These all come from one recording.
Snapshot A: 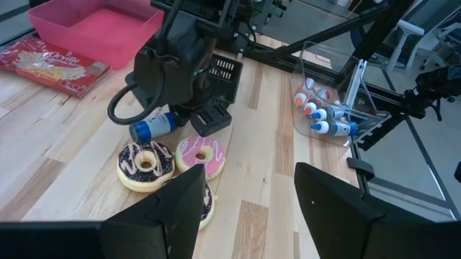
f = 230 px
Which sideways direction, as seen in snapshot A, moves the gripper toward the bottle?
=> left
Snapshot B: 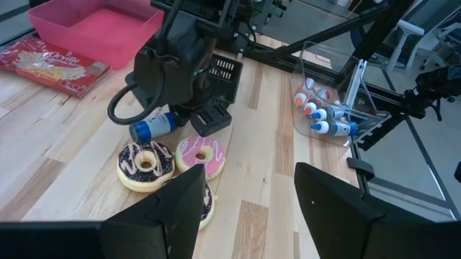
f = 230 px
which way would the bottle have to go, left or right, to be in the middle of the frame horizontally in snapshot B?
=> right
